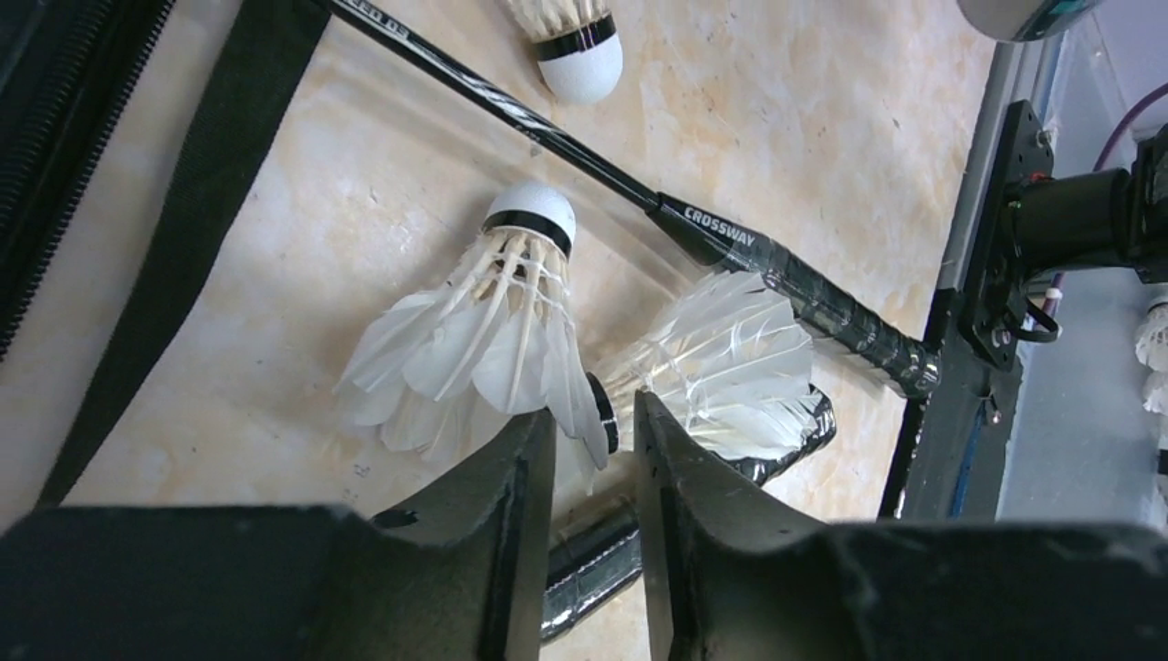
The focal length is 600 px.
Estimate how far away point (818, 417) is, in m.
0.240
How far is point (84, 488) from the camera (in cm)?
12.5
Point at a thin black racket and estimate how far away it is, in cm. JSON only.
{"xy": [727, 247], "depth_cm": 20.6}
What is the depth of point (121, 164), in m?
0.128
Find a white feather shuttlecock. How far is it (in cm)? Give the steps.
Location: (473, 343)
Edges: (353, 355), (573, 324)
Span in pixels = √((573 − 353)² + (355 − 324)²) = 222 px
True span ≈ 5.2 cm
Depth = focal length × true span ÷ span in pixels = 600 × 5.2 ÷ 222 = 14.1 cm
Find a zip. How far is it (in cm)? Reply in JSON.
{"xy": [83, 44], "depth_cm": 12.3}
